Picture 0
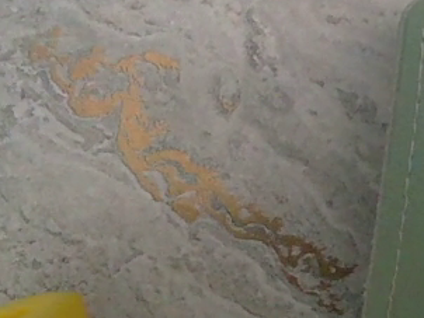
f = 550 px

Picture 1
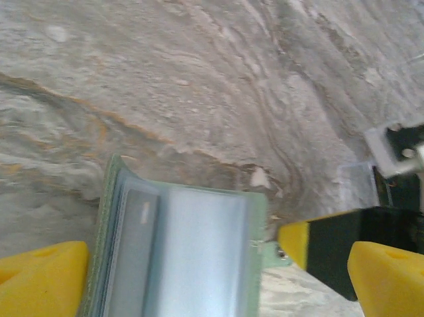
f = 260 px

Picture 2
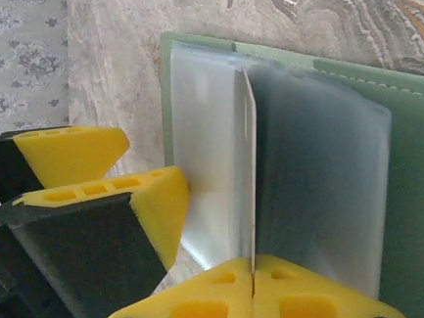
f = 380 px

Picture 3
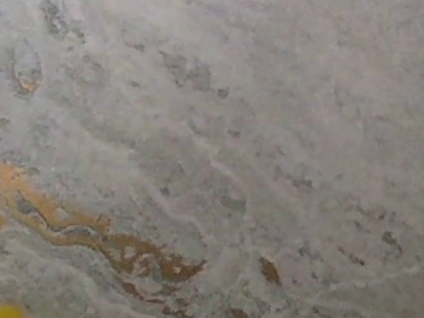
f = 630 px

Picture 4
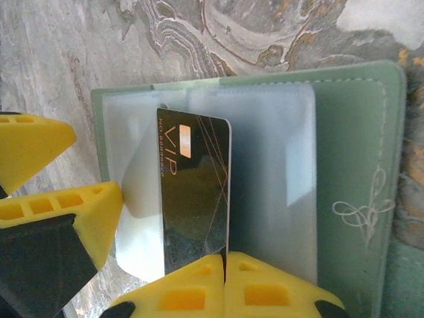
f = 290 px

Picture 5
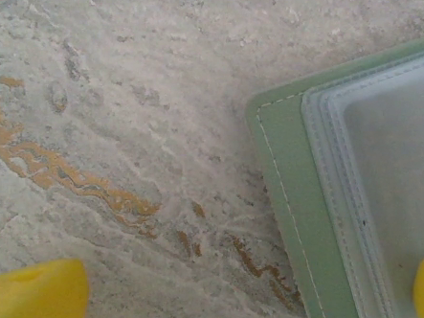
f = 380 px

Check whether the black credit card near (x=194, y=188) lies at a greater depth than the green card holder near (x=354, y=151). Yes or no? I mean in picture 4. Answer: yes
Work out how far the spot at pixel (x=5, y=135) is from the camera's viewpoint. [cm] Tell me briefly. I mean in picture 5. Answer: Looks like 10.5 cm.
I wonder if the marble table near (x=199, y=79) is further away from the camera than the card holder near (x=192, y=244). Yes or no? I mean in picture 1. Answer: yes
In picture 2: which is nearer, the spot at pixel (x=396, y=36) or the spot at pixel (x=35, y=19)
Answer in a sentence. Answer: It's the spot at pixel (x=396, y=36).
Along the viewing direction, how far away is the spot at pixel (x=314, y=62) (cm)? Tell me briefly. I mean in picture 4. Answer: Depth: 8.0 cm.
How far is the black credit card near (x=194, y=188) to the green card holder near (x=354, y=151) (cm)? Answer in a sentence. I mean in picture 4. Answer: It comes to 5.2 cm.
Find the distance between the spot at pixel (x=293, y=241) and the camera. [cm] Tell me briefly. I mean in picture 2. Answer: Estimated at 11.4 cm.
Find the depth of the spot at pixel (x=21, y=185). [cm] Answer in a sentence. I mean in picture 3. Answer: The spot at pixel (x=21, y=185) sits about 9.7 cm away.
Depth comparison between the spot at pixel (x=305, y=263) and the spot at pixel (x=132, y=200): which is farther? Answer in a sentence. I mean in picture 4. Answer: It would be the spot at pixel (x=132, y=200).
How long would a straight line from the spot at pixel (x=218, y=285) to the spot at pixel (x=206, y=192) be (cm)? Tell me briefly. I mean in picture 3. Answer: Straight line: 1.4 cm.
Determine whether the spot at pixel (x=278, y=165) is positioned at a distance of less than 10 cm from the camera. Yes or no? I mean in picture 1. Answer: no
